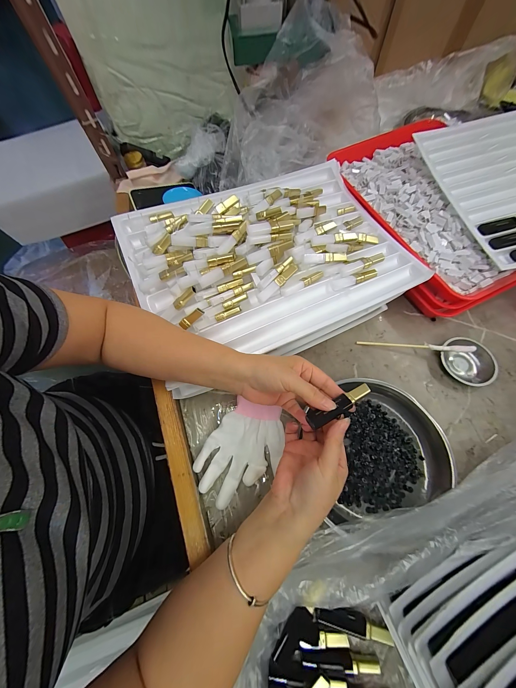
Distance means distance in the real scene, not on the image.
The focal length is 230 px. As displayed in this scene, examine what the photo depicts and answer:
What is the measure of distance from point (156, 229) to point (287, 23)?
0.401m

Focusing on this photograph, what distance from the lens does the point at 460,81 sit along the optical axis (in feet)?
1.843

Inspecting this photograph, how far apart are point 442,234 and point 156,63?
658 mm

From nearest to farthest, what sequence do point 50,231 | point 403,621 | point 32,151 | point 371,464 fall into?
point 403,621
point 371,464
point 50,231
point 32,151

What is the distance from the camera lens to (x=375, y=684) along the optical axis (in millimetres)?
247

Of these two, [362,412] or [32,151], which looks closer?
[362,412]

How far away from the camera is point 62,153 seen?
2.603 feet

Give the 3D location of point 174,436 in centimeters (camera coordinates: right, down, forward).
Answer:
(-12.0, 13.4, 33.7)

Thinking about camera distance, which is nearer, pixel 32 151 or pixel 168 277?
pixel 168 277

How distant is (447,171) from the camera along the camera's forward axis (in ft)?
1.415

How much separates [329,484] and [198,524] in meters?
0.181

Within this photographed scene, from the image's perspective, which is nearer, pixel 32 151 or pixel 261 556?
pixel 261 556

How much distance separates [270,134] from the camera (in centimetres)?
47.8

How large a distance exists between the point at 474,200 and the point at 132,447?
0.708 metres

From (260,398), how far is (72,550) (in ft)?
0.693

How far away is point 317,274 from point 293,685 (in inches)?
19.07

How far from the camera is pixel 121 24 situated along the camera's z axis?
1.391 ft

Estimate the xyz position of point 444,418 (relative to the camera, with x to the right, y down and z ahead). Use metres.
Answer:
(0.286, 0.115, 0.358)

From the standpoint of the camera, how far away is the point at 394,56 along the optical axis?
593 mm

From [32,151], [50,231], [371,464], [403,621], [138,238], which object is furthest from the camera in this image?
[32,151]

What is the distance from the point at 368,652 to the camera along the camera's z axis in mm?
259

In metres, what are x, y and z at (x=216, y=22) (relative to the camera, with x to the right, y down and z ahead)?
(-0.080, -0.631, 0.458)

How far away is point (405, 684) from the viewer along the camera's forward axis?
0.242 meters
